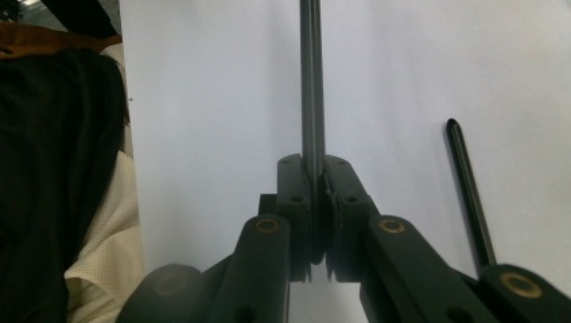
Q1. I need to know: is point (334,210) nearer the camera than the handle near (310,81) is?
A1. Yes

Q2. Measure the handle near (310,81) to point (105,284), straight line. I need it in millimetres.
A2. Somewhere around 216mm.

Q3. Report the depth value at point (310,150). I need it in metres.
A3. It's 0.100m away.

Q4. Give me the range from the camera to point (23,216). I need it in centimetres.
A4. I'd say 21.4cm.

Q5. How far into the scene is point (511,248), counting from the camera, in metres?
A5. It's 0.143m away.

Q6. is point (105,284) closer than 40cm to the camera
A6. Yes

